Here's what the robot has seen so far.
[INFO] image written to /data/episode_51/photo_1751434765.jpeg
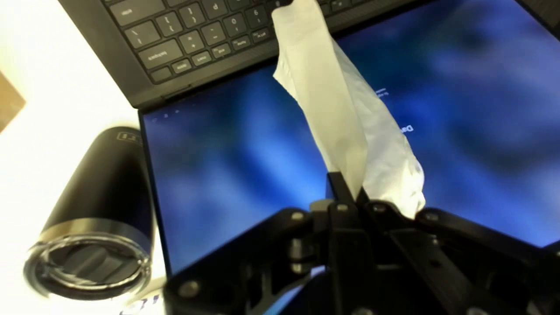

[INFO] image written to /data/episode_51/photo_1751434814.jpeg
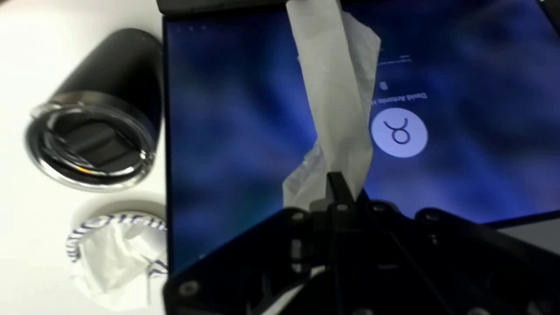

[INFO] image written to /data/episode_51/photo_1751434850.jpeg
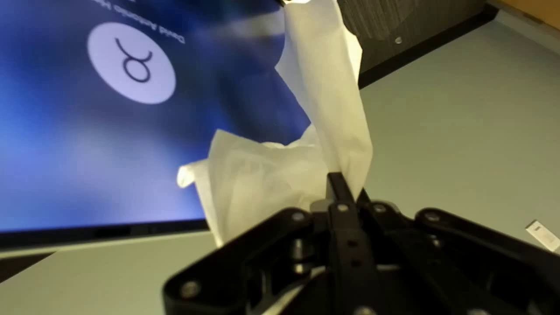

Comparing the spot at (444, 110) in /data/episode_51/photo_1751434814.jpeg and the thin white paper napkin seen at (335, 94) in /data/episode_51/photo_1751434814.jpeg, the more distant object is the spot at (444, 110) in /data/episode_51/photo_1751434814.jpeg.
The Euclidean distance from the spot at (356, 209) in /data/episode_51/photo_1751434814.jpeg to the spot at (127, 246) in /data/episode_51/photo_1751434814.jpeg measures 404 mm.
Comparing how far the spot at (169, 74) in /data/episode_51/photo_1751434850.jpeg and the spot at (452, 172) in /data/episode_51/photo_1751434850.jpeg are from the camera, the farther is the spot at (452, 172) in /data/episode_51/photo_1751434850.jpeg.
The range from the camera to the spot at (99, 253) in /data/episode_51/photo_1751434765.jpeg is 208 mm.
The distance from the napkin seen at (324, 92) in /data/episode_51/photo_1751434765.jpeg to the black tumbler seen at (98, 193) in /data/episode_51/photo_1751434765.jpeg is 165 mm.
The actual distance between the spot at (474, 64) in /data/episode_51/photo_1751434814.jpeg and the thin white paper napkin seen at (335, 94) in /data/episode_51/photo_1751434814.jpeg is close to 169 mm.
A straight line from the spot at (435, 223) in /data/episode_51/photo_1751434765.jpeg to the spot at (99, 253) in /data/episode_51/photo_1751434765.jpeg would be 200 mm long.
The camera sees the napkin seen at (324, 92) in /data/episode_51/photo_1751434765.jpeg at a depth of 172 mm.
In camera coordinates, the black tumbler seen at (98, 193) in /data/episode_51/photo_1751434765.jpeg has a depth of 218 mm.
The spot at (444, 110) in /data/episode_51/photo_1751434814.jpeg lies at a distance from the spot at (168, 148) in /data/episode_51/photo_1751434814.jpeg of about 211 mm.
